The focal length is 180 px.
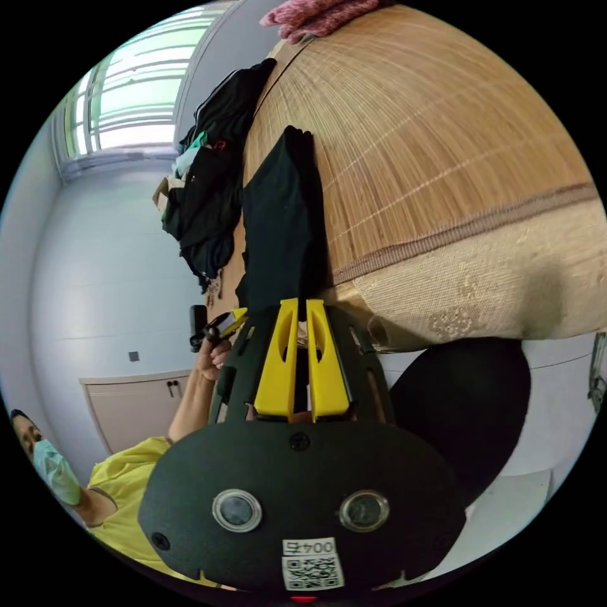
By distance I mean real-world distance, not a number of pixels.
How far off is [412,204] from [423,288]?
0.222 ft

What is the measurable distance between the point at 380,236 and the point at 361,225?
0.088 ft

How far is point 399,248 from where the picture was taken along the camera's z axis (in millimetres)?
128

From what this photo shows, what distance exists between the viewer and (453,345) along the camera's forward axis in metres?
0.118

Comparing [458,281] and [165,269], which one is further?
[165,269]

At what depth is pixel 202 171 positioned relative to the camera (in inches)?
18.72

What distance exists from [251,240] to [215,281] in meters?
0.733

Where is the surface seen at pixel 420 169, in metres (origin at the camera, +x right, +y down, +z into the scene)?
(0.093, -0.112, 0.097)

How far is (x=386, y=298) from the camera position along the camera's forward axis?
0.488 feet

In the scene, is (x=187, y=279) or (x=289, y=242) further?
(x=187, y=279)

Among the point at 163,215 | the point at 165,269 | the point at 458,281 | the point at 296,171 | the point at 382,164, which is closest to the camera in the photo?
the point at 458,281

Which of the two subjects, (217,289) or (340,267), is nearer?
(340,267)

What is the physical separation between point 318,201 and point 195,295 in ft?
6.897

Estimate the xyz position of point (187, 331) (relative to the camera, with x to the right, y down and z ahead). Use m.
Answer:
(-1.354, 0.256, 1.765)

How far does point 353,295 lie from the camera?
0.588ft

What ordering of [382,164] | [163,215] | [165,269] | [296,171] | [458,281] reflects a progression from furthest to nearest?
[165,269], [163,215], [296,171], [382,164], [458,281]

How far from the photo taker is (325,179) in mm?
194

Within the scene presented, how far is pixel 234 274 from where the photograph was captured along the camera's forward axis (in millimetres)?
576

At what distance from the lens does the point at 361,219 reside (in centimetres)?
15.8

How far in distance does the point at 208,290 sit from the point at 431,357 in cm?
139.8

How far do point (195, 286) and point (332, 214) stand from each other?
213.2 cm

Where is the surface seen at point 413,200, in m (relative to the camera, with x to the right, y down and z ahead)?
(0.087, -0.086, 0.109)

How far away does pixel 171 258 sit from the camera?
1680mm
